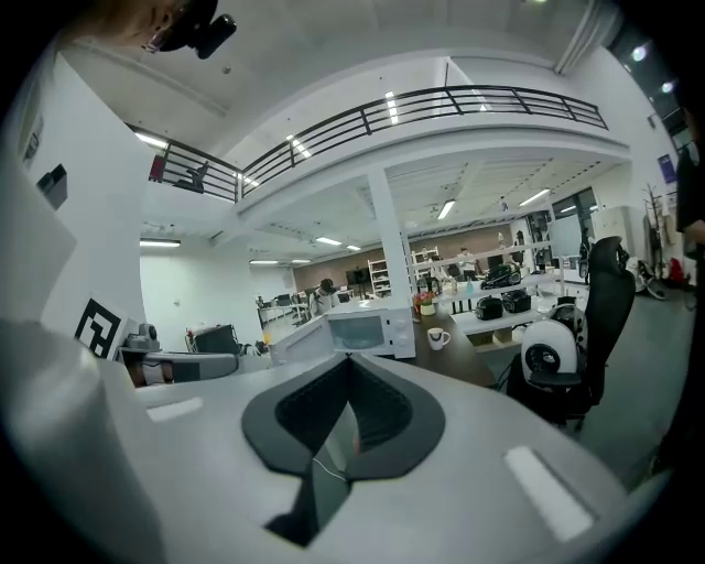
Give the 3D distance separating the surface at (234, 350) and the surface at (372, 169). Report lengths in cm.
377.1cm

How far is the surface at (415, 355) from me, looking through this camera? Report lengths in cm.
70.3cm

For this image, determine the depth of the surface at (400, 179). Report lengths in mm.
2351mm

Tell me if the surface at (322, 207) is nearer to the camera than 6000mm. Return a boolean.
true

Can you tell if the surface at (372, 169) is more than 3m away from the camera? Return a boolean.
false

